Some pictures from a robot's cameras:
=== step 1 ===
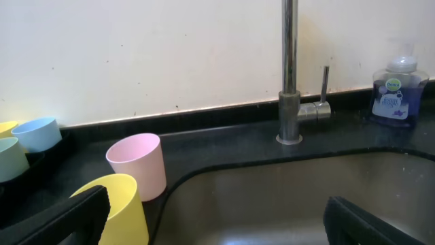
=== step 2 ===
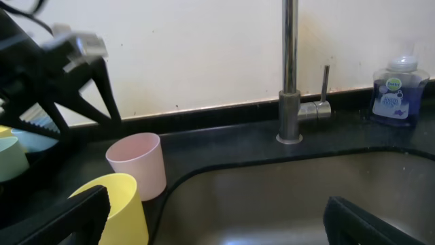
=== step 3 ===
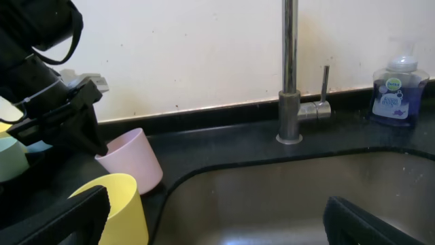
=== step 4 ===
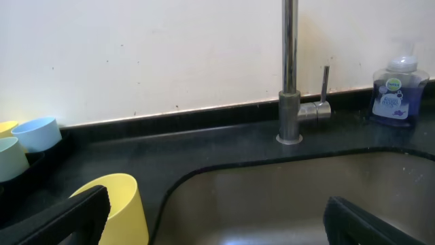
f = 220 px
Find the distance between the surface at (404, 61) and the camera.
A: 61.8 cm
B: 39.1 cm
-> B
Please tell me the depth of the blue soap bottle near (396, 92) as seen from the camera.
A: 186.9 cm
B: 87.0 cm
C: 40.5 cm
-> C
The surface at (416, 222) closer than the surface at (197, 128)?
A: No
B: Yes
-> B
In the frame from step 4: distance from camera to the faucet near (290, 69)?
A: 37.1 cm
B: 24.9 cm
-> A
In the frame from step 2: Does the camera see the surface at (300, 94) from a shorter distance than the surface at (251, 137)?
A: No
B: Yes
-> B
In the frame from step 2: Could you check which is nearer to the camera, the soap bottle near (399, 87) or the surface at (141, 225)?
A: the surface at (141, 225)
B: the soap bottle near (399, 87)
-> A
